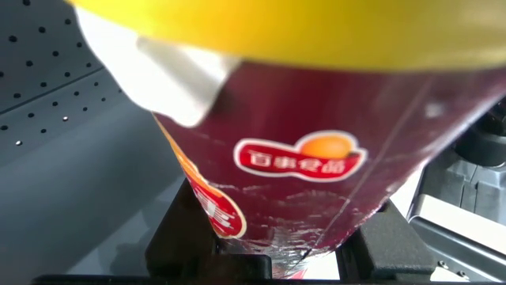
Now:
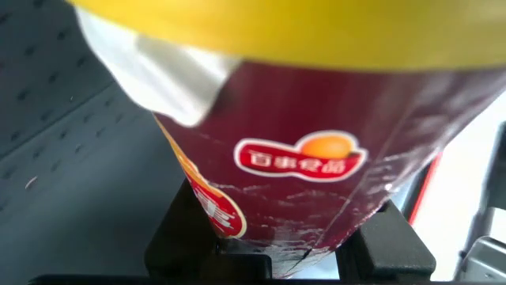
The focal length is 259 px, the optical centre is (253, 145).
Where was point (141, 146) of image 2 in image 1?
[137, 111]
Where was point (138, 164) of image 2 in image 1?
[133, 123]
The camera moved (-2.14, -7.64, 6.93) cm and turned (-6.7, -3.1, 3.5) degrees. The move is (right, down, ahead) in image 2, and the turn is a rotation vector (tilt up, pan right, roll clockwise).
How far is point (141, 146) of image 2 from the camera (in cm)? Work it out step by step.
Same point in image 1: (137, 111)
Lens distortion: small
Corrected for the turn = (137, 111) rotated by (6.7, 3.1, -3.5) degrees = (148, 88)
Parallax in y = 88 − 146 = -58 px
Pixels from centre = 88 − 145 = -57 px
Depth = (focal length × move down − pixels from centre × move ahead) / parallax = (259 × (-7.64) − (-57) × 6.93) / (-58) = (-1978.76 − (-395.01)) / (-58) = -1583.75 / (-58) = 27.3 cm
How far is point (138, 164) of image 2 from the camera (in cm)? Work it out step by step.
Same point in image 1: (133, 123)
Lens distortion: small
Corrected for the turn = (133, 123) rotated by (6.7, 3.1, -3.5) degrees = (146, 100)
Parallax in y = 100 − 164 = -64 px
Pixels from centre = 100 − 145 = -45 px
Depth = (focal length × move down − pixels from centre × move ahead) / parallax = (259 × (-7.64) − (-45) × 6.93) / (-64) = (-1978.76 − (-311.85)) / (-64) = -1666.91 / (-64) = 26.0 cm
